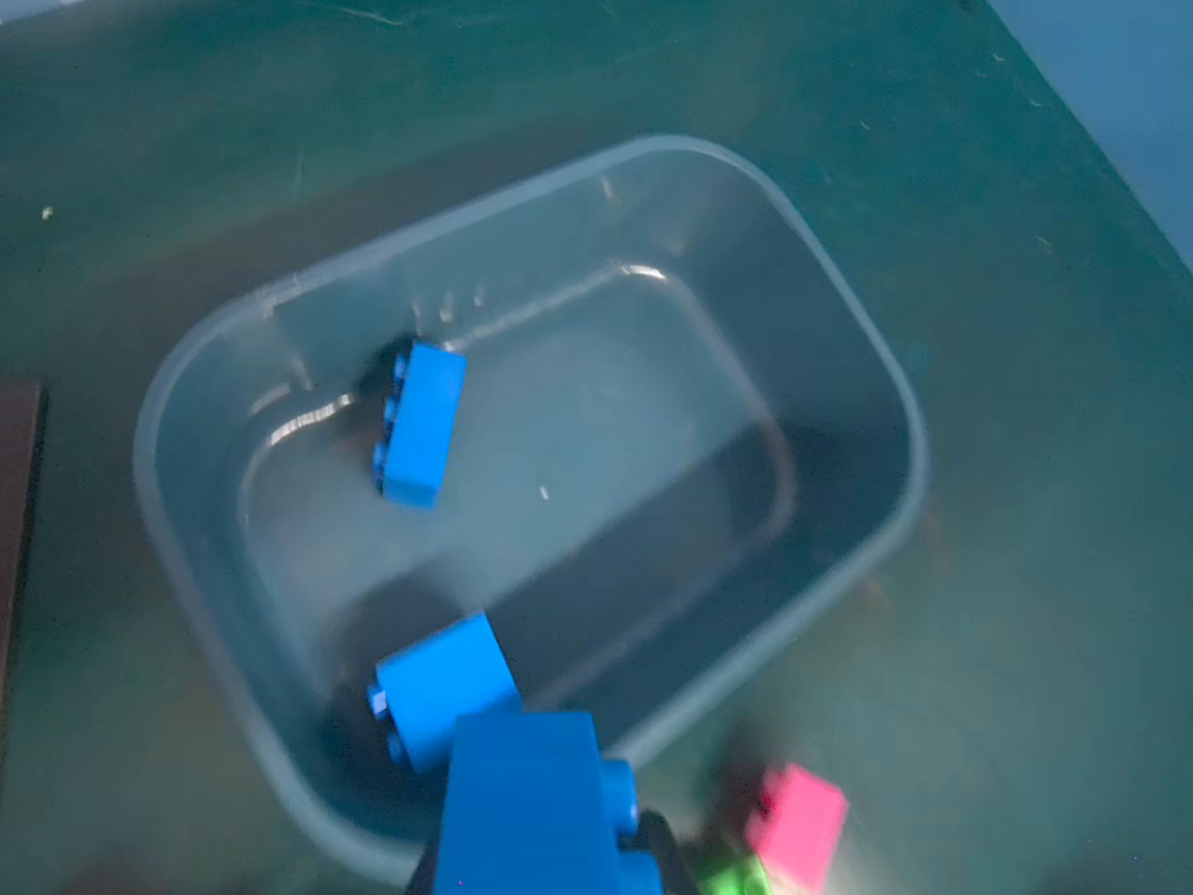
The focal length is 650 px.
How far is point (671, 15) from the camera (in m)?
0.351
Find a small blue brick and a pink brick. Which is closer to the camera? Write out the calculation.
Small blue brick: pixel (443, 677), depth ≈ 20.4 cm
Pink brick: pixel (798, 819), depth ≈ 22.6 cm
Comparison: 20.4 < 22.6
Closer to the camera: small blue brick
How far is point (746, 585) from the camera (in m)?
0.263
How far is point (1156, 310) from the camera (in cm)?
38.9
